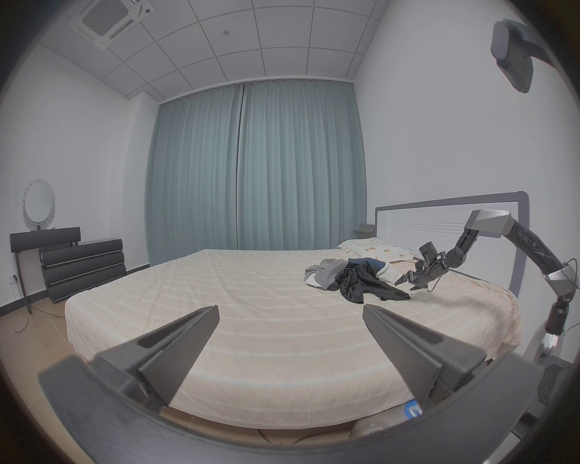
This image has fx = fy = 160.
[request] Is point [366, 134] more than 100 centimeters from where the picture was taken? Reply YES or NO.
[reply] YES.
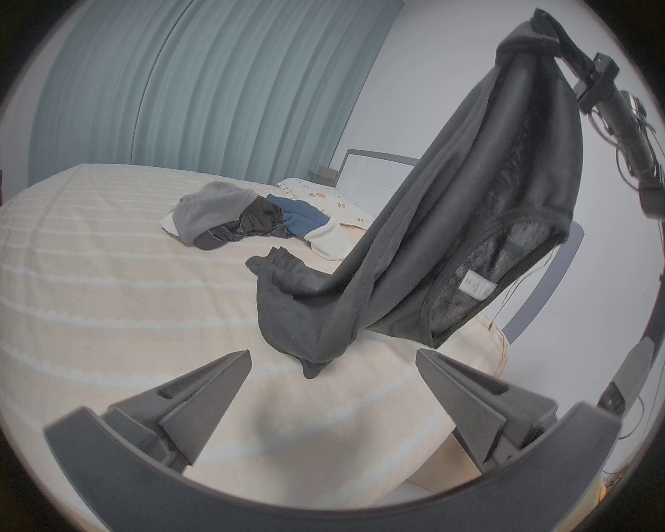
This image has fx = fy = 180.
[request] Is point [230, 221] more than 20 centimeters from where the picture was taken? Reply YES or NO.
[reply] YES.
